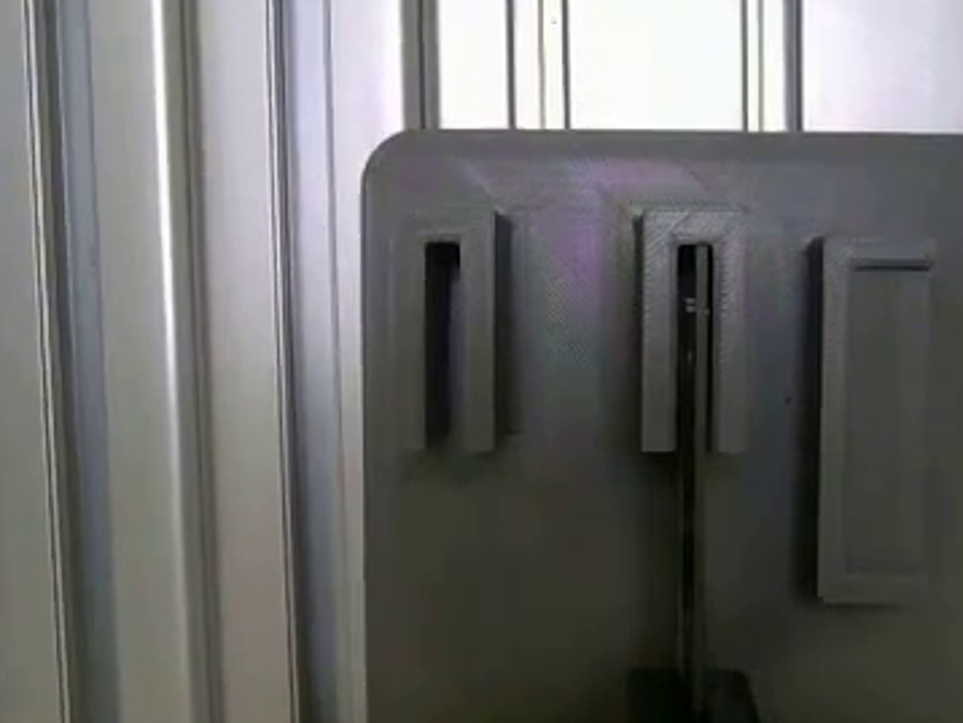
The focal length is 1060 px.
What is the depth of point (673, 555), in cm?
17.4
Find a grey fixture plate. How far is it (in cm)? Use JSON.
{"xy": [517, 555], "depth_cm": 17.4}
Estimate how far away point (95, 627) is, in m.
0.18
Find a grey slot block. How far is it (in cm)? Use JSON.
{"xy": [875, 283], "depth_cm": 16.7}
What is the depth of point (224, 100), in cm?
17.8
